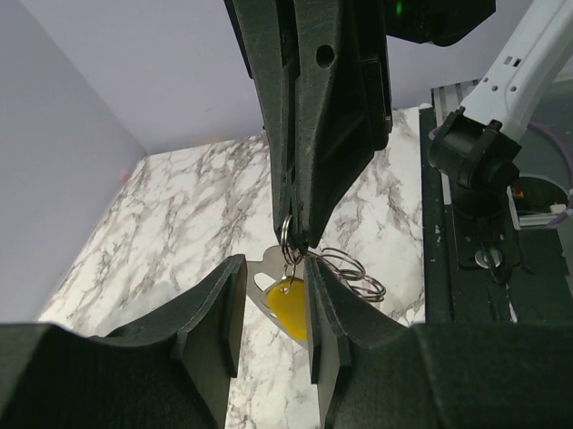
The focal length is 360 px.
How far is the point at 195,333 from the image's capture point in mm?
79

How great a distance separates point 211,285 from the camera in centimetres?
10.7

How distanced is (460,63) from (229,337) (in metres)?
0.704

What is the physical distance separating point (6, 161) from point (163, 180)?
0.967 ft

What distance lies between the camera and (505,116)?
0.368 meters

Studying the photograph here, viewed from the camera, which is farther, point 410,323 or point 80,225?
point 80,225

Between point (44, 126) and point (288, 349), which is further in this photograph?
point (44, 126)

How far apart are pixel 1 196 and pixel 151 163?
0.334 metres

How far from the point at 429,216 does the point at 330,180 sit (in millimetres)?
398

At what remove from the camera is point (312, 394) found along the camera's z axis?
410 millimetres

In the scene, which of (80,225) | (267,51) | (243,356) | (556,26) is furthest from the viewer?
(80,225)

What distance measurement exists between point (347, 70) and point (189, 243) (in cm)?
56.0

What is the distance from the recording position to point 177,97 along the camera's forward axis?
2.704 ft

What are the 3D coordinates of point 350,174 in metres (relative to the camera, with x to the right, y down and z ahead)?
(0.033, -0.020, 0.183)

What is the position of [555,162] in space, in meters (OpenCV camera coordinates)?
(0.378, -0.073, 0.491)

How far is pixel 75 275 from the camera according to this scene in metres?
0.726

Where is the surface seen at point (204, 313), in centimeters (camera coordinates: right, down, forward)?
(-2.0, 2.5, 8.8)

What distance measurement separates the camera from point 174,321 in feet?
0.264

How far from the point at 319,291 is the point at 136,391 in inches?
2.36

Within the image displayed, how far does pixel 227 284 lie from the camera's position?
0.383 ft

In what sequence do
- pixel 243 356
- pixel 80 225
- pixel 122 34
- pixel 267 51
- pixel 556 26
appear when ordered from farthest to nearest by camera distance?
1. pixel 80 225
2. pixel 122 34
3. pixel 243 356
4. pixel 556 26
5. pixel 267 51

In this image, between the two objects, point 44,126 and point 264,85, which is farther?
point 44,126

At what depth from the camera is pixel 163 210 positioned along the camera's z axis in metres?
0.761
